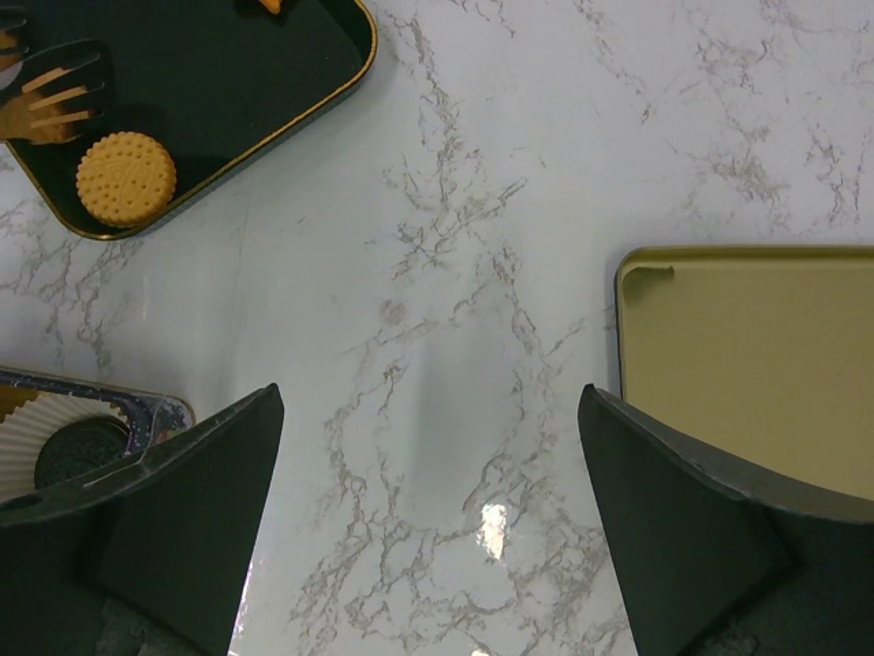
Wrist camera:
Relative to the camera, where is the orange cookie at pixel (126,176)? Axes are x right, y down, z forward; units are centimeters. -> (-15.2, -7.5, 26.1)
